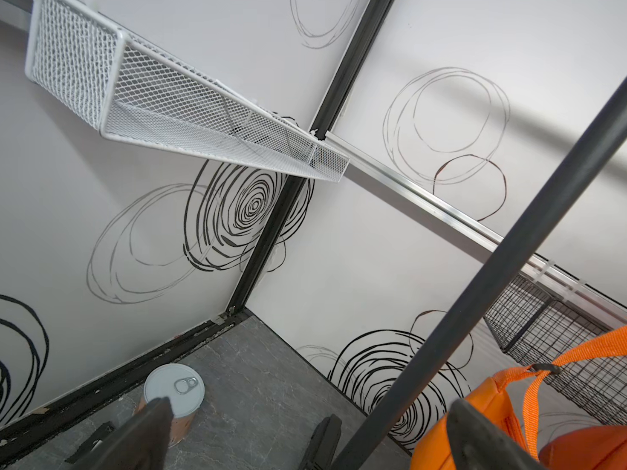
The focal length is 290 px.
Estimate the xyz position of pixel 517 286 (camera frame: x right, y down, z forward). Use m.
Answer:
(0.346, 0.084, 0.487)

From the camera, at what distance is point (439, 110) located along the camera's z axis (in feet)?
1.762

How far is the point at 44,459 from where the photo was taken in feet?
0.947

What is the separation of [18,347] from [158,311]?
7.31 inches

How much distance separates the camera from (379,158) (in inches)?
23.22

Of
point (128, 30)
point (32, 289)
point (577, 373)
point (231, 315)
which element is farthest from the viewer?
point (231, 315)

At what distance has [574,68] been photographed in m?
0.457

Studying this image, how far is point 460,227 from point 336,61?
362 millimetres

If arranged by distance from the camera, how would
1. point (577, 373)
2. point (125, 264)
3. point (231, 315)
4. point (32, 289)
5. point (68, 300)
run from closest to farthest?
1. point (32, 289)
2. point (68, 300)
3. point (125, 264)
4. point (577, 373)
5. point (231, 315)

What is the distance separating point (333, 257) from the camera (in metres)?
0.645

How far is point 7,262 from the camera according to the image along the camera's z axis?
0.252 metres

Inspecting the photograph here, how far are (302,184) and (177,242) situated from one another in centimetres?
29.2

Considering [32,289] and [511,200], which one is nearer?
[32,289]

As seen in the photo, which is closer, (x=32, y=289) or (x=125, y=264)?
(x=32, y=289)

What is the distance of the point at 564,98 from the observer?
1.526ft

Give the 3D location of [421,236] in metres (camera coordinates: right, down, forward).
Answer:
(0.213, 0.005, 0.567)

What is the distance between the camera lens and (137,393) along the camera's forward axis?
392 millimetres

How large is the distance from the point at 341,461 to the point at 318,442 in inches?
7.12

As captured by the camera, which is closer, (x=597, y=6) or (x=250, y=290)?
(x=597, y=6)

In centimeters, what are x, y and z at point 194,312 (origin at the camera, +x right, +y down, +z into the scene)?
(-24.8, 15.2, 58.4)

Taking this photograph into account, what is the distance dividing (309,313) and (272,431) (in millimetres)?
261

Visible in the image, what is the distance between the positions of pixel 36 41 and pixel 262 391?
1.666 ft

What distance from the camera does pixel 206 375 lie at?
0.474 meters
